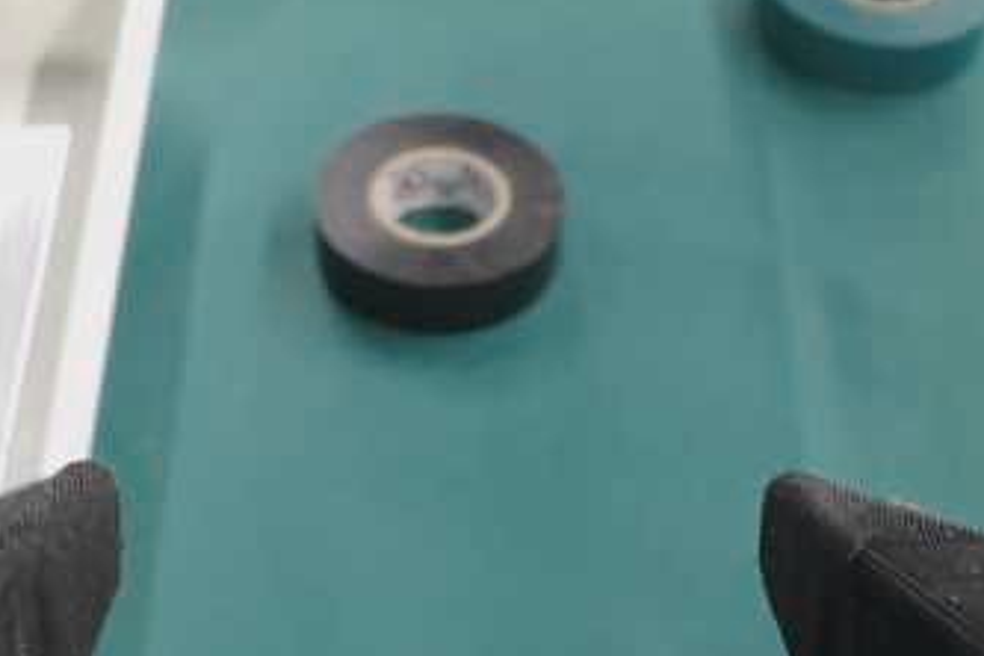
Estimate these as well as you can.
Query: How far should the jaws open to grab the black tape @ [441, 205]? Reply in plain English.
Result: The span of the black tape @ [441, 205] from edge to edge is 6.3 centimeters.
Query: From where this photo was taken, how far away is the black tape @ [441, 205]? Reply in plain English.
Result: The black tape @ [441, 205] is at a depth of 52.1 centimeters.
